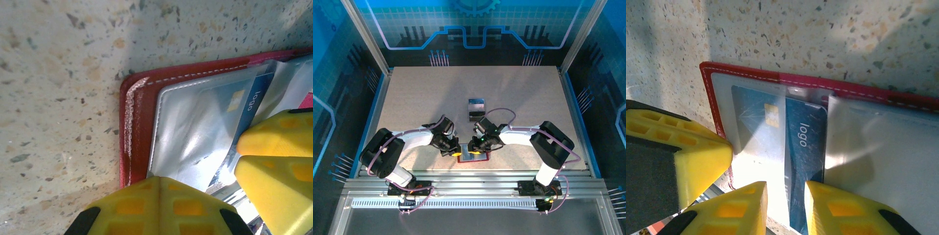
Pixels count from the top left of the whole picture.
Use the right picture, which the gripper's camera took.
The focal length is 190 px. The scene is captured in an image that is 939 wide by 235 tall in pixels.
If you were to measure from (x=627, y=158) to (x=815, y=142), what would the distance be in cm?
8.2

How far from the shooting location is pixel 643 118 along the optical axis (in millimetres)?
107

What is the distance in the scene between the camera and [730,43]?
0.096 metres

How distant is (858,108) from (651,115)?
11.8 cm

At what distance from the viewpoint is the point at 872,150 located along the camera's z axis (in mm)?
66

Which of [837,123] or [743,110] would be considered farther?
[743,110]

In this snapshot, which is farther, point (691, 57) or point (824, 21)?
point (691, 57)

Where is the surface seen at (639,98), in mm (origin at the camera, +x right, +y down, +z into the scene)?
(-185, -27, 243)

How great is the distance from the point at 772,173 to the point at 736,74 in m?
0.060

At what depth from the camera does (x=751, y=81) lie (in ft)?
0.302

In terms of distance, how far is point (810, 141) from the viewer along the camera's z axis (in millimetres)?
83

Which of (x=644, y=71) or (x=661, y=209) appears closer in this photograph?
(x=661, y=209)

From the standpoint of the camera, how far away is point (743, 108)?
0.103 meters

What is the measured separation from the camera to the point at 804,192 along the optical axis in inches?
3.64

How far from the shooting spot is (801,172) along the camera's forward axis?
9.5cm

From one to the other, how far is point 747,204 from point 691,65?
10.4 cm

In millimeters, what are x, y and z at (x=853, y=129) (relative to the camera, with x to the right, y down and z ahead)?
(25, 4, 67)
